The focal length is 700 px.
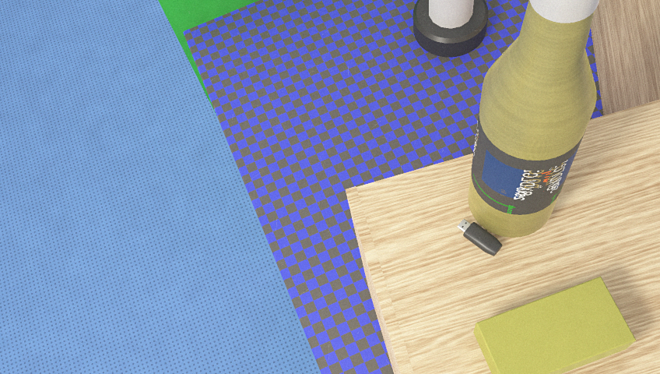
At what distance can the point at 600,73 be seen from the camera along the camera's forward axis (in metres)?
0.788

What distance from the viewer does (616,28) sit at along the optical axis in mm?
724

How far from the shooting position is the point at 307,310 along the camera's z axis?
72.4cm

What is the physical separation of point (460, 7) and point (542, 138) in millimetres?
458

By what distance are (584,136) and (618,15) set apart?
267 mm

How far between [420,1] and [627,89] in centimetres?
27.0

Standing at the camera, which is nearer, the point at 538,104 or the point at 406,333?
the point at 538,104

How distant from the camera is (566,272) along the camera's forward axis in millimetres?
471

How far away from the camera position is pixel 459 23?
809 mm

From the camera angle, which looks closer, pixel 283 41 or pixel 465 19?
pixel 465 19

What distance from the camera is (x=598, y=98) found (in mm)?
790

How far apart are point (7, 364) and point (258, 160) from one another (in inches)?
48.63

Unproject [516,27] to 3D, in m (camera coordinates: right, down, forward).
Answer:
(0.227, -0.194, 0.846)

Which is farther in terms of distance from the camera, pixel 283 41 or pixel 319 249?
pixel 283 41

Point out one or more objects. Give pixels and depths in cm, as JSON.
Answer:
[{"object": "box", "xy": [555, 332], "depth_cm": 42.9}, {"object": "plug", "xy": [480, 237], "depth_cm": 48.1}]

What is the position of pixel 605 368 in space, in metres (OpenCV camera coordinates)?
(0.175, 0.115, 0.441)

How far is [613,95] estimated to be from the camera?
0.736 meters

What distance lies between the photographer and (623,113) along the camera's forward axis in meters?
0.518
